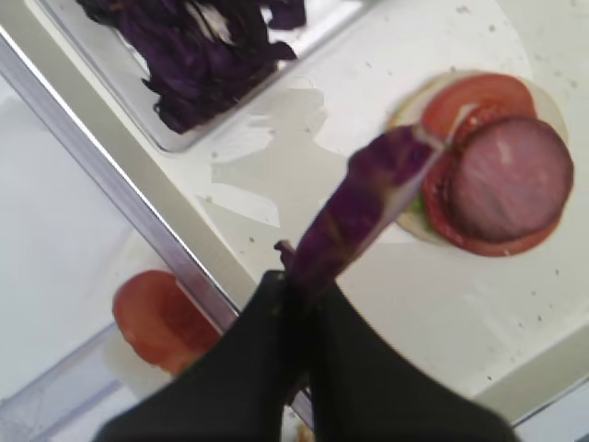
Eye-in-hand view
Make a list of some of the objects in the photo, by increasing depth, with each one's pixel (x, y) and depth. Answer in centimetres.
red tomato slice: [160, 323], 20.7 cm
red tomato slice: [458, 106], 21.2 cm
red tomato slice: [433, 194], 21.7 cm
round bread slice: [414, 219], 23.0 cm
white tray: [120, 68], 23.1 cm
clear plastic container: [65, 251], 25.0 cm
clear plastic container: [509, 335], 26.4 cm

